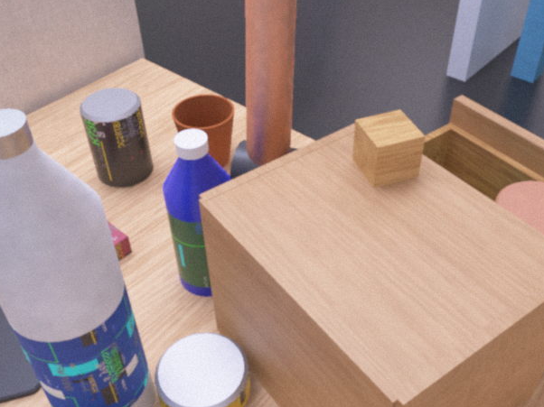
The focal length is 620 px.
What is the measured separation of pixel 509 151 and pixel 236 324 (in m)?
0.312

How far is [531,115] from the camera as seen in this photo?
222.4 centimetres

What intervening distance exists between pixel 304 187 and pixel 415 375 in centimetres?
19.3

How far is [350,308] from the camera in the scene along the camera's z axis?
425 millimetres

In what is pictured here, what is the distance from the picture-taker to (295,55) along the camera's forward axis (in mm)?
2599

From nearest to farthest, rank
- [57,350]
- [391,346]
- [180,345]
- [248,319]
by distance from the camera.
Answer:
1. [391,346]
2. [57,350]
3. [248,319]
4. [180,345]

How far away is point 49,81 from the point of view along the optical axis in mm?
953

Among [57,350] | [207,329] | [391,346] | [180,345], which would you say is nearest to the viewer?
[391,346]

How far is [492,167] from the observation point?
2.042 ft

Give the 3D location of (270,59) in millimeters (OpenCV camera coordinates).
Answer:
(-1, -133, 572)

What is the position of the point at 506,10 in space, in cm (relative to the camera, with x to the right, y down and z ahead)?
(90.5, -74.7, 240.5)

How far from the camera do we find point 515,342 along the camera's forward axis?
17.23 inches

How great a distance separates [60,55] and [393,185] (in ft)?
2.097

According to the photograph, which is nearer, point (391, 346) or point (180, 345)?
point (391, 346)

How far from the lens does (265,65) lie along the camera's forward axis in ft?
1.887

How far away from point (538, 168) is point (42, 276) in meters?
0.448

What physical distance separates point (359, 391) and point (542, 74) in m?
2.342

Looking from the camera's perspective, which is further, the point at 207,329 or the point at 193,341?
the point at 207,329

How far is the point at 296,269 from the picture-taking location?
0.453 m

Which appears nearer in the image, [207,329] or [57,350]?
[57,350]

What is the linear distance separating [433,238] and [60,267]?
0.883 ft

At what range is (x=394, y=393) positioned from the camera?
0.375 metres

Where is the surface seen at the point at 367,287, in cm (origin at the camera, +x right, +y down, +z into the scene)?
(6.7, 5.9, 43.8)
